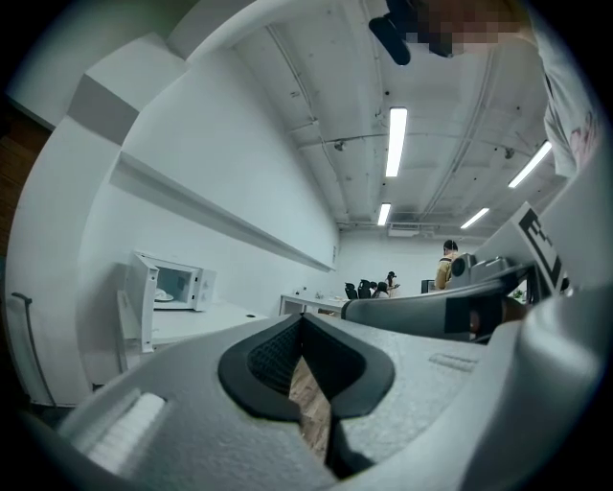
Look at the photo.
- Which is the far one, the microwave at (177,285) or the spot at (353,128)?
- The spot at (353,128).
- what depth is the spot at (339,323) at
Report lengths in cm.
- 9.0 centimetres.
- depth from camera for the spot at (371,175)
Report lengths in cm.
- 276.7 centimetres.
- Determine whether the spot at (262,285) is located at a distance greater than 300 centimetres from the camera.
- Nope.
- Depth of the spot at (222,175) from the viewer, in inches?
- 38.9 inches.
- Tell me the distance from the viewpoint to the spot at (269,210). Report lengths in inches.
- 61.7 inches.
